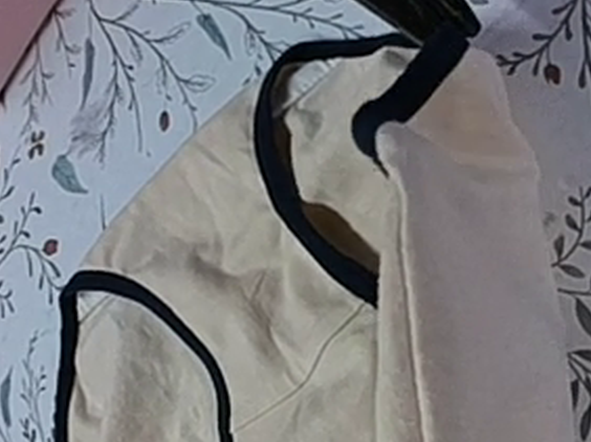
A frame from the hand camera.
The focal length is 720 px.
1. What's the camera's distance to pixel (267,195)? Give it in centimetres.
24.4 centimetres
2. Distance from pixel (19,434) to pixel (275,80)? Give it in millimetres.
205 millimetres
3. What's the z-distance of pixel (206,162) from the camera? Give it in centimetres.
26.3 centimetres
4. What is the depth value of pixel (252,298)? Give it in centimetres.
24.0 centimetres
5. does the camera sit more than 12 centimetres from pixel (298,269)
yep
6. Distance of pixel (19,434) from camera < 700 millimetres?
yep
